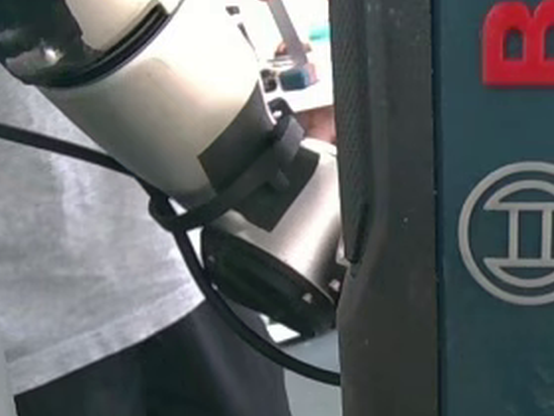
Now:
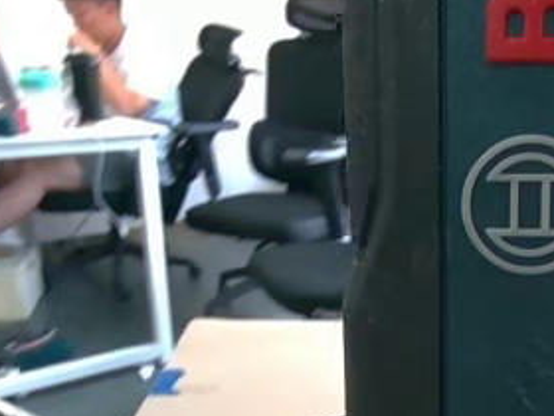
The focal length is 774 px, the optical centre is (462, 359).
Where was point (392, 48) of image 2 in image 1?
on the gripper
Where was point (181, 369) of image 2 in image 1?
hidden
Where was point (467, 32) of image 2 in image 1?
moved
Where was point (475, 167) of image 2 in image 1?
moved
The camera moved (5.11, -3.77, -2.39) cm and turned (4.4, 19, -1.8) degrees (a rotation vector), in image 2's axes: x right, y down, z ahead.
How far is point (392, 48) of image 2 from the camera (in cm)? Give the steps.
In image 1: it moves with the camera, so can't triangulate
Estimated depth ≈ 6.6 cm
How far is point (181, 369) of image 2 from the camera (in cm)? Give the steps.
In image 1: hidden, so can't triangulate
Estimated depth ≈ 56.1 cm
